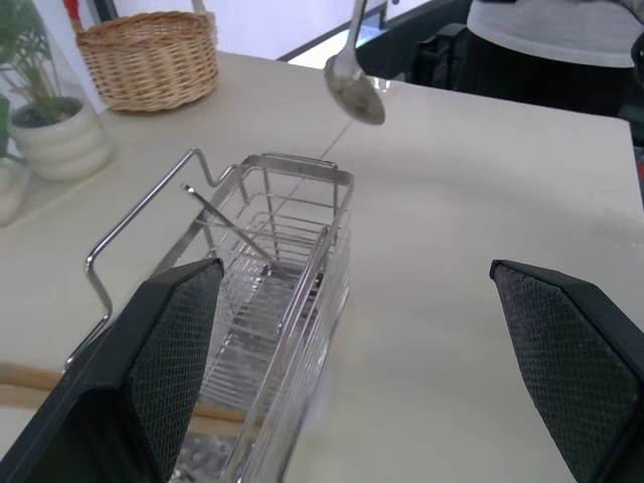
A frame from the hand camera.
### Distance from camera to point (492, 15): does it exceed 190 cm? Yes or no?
No.

